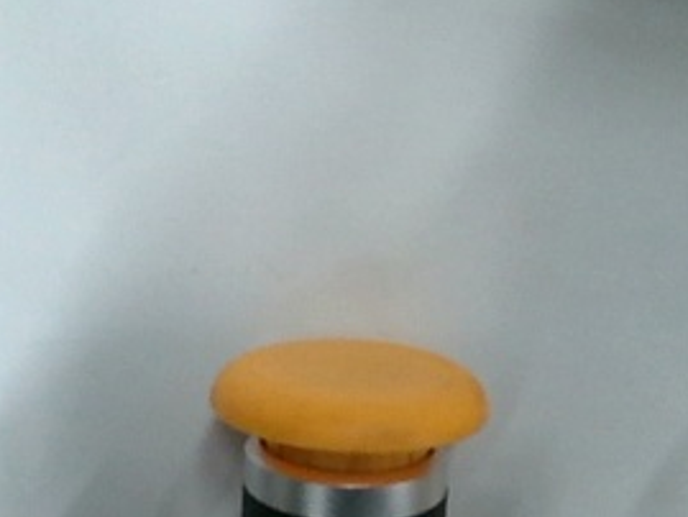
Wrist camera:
[request] Next, the distance between the surface at column 520, row 142 and the surface at column 533, row 431.
[reply] approximately 4.9 centimeters
[request] what is distance of the surface at column 377, row 70 to the camera
[reply] approximately 16.0 centimeters
[request] How long would a straight line from the surface at column 377, row 70 to the surface at column 62, row 436 be?
[reply] approximately 8.0 centimeters
[request] Could you estimate how far the surface at column 520, row 142 is from the camera?
[reply] approximately 16.2 centimeters
[request] i need the depth for the surface at column 62, row 436
[reply] approximately 16.5 centimeters
[request] From the camera, how far is the surface at column 533, row 431?
[reply] approximately 16.8 centimeters
[request] What's the depth to the surface at column 16, row 195?
[reply] approximately 16.0 centimeters
